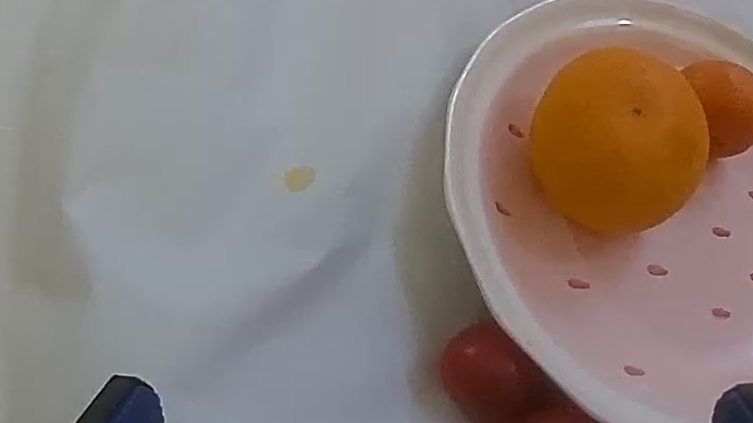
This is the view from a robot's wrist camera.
Which would hide a smaller part of the camera image when carried close to the lens, the pink plate at x=645, y=325 or the tangerine at x=621, y=129?
a. the tangerine
b. the pink plate
-> a. the tangerine
False or true: the tangerine at x=621, y=129 is not larger than the pink plate at x=645, y=325 in real life?
a. true
b. false
-> a. true
